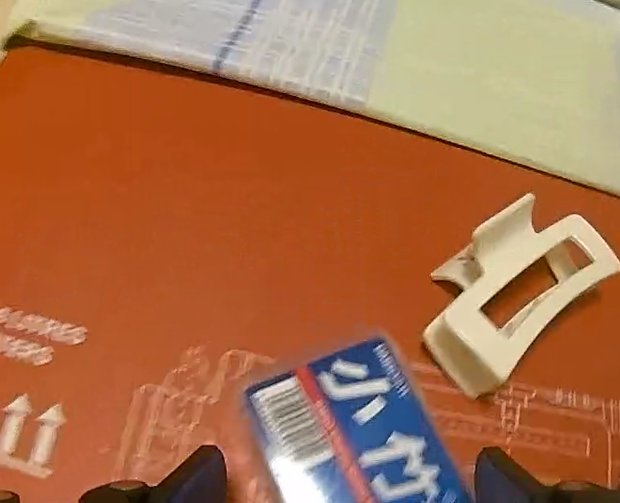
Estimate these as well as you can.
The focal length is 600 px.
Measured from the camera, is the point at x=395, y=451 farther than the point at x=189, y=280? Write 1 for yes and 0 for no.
0
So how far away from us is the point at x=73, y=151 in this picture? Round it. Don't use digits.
Twenty-five centimetres.
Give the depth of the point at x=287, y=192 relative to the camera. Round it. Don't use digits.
Twenty-five centimetres.
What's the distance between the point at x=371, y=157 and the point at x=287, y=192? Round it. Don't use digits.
Four centimetres.
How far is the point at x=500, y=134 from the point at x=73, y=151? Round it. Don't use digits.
Twenty centimetres.
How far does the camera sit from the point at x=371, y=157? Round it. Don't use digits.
Twenty-six centimetres.
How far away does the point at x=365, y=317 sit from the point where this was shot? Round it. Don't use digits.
Twenty-two centimetres.
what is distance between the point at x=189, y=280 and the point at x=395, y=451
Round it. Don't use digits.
Ten centimetres.
